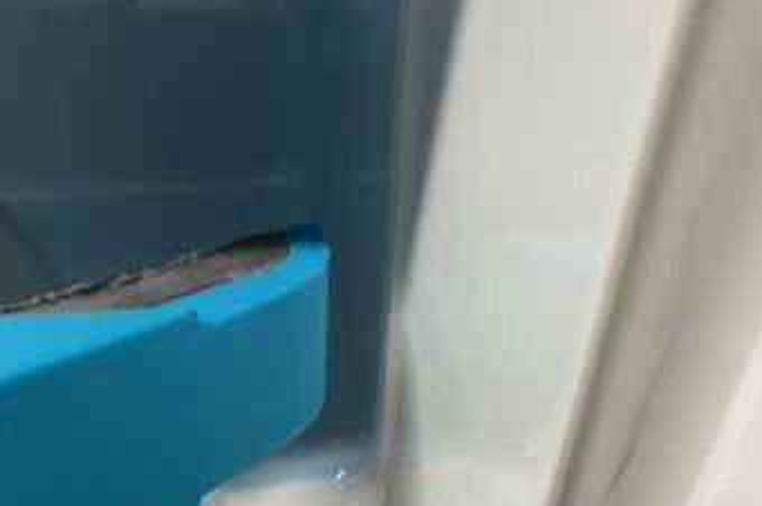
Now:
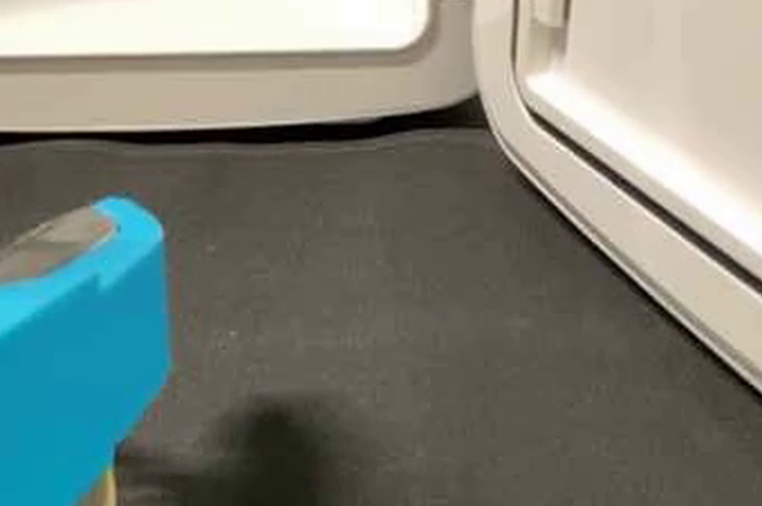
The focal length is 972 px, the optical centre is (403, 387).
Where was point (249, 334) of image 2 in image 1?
out of view
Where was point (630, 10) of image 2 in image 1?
out of view
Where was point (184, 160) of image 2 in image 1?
out of view
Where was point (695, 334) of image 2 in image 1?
out of view
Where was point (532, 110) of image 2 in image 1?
out of view
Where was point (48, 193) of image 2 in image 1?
out of view
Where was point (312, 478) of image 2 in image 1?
out of view
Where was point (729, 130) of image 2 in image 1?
out of view
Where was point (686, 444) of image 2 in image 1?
out of view
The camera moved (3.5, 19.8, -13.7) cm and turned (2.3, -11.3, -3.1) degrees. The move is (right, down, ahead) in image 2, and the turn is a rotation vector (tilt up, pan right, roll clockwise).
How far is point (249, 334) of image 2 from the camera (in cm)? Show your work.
Match in image 1: out of view, so can't triangulate
Depth ≈ 25.1 cm
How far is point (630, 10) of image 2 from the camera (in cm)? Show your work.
Match in image 1: out of view, so can't triangulate
Depth ≈ 23.3 cm
